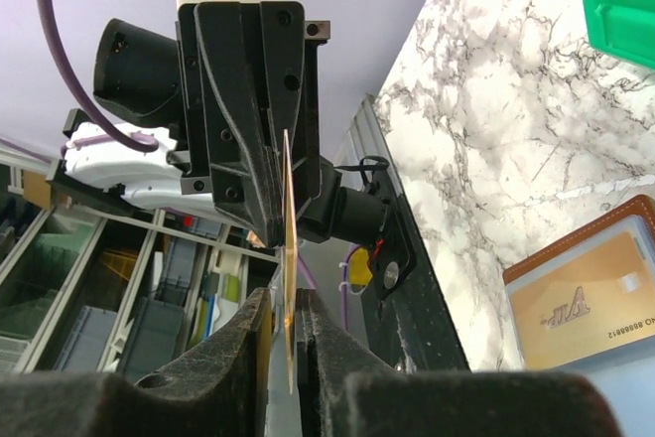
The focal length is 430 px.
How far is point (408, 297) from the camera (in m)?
0.436
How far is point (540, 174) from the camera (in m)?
0.307
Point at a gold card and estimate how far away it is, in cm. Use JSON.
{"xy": [589, 308], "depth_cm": 23.1}
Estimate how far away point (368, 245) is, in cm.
52.1
